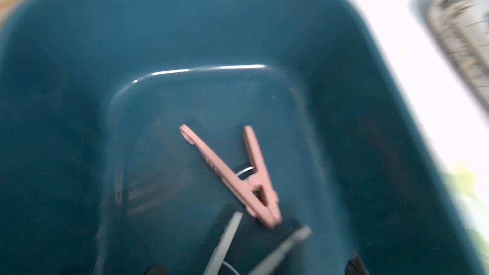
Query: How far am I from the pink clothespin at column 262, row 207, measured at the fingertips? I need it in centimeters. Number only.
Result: 3.5
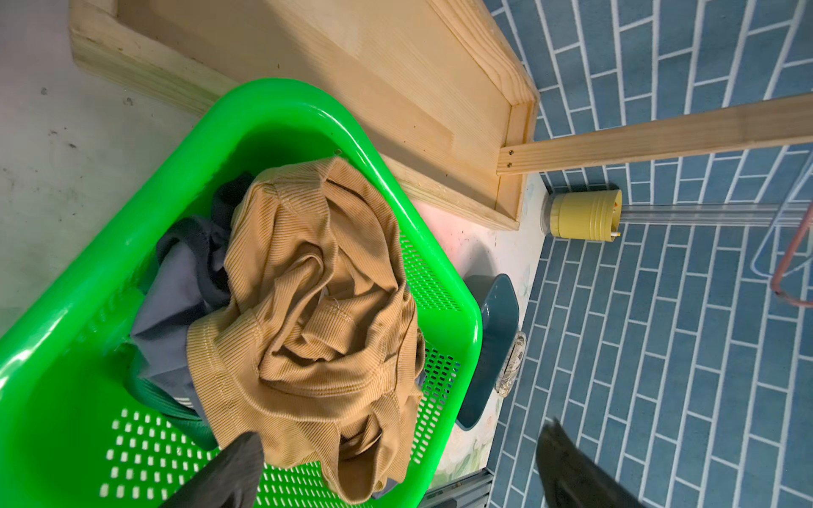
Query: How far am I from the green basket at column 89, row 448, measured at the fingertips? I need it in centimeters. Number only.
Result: 19.7
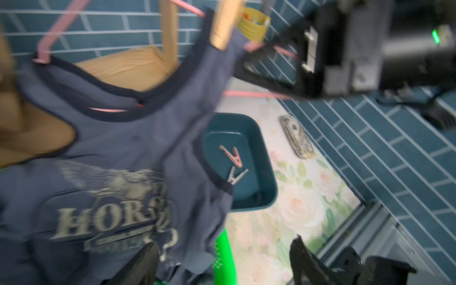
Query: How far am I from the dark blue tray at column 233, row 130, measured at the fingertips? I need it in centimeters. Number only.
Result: 41.0
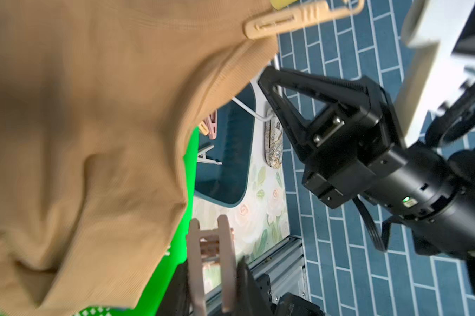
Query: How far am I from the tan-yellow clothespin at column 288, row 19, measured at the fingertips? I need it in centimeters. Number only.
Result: 14.4
